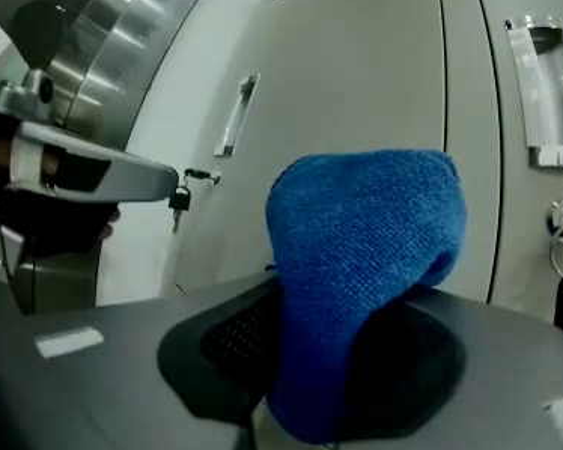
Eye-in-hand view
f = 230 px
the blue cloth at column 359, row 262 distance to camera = 7 cm
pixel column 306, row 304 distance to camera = 8 cm
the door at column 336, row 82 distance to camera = 15 cm
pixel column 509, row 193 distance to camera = 8 cm
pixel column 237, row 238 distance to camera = 22 cm
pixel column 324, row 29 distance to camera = 17 cm
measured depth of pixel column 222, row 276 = 22 cm
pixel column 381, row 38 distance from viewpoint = 13 cm
